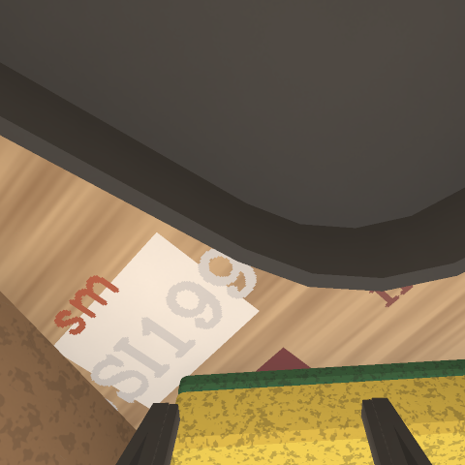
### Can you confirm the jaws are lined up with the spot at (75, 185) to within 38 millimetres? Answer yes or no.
no

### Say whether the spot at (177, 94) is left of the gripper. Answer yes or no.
yes

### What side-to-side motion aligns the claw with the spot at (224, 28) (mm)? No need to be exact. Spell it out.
ten millimetres left

